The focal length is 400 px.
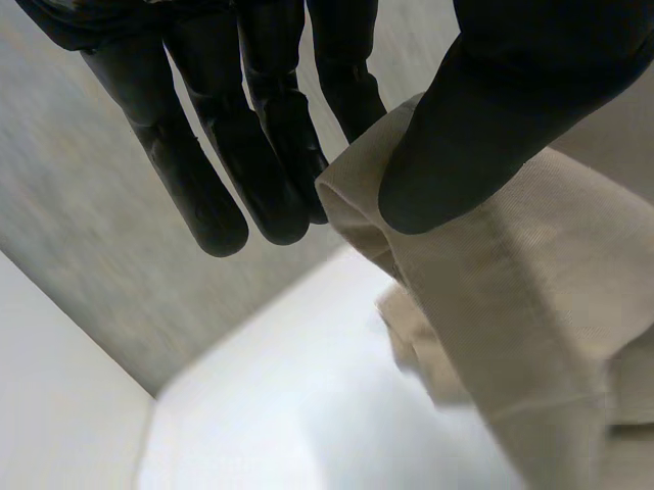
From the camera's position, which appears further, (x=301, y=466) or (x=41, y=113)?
(x=41, y=113)

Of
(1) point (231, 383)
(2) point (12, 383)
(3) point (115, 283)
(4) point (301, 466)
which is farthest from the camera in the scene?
(3) point (115, 283)

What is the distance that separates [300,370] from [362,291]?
0.475 ft

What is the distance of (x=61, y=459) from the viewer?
44.7 cm

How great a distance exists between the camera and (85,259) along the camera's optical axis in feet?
2.15

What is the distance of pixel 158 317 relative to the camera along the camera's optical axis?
0.70 metres

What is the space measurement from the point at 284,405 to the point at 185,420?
20.5cm

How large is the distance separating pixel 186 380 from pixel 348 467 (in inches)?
17.62

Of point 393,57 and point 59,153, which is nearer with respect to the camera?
point 59,153

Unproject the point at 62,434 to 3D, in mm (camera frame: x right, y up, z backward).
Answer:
(-317, -223, -475)

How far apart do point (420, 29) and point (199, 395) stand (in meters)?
0.74

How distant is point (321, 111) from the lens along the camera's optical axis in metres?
0.71

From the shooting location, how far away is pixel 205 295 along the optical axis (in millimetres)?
719

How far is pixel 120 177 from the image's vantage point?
64.5 centimetres

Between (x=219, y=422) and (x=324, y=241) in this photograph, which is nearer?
(x=219, y=422)

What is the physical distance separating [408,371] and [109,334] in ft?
1.79

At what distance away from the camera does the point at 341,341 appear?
0.49 meters

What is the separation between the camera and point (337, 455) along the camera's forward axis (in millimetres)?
344

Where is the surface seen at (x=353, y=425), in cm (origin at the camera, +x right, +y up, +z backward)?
(2.3, -16.1, -36.4)

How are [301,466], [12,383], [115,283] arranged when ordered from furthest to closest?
1. [115,283]
2. [12,383]
3. [301,466]

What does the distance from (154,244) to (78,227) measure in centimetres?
11.8

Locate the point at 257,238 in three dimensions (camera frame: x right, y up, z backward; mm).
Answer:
(-128, 18, -724)

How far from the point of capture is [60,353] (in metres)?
0.57
